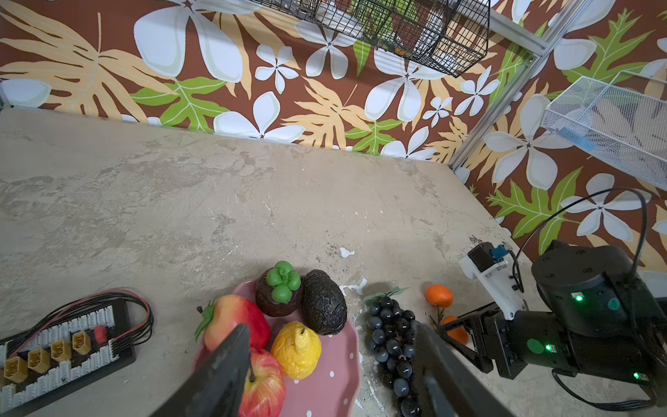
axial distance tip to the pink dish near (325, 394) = 91 millimetres
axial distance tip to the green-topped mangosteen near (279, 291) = 145 millimetres
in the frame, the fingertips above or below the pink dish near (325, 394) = above
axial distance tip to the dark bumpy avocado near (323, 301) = 149 millimetres
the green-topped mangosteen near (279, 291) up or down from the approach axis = down
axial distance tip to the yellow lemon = 99 millimetres
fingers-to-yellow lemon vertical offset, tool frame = 152 millimetres down
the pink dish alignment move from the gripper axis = 8 millimetres left and 224 millimetres down
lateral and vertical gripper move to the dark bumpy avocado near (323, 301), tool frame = 11 millimetres left and 144 millimetres down
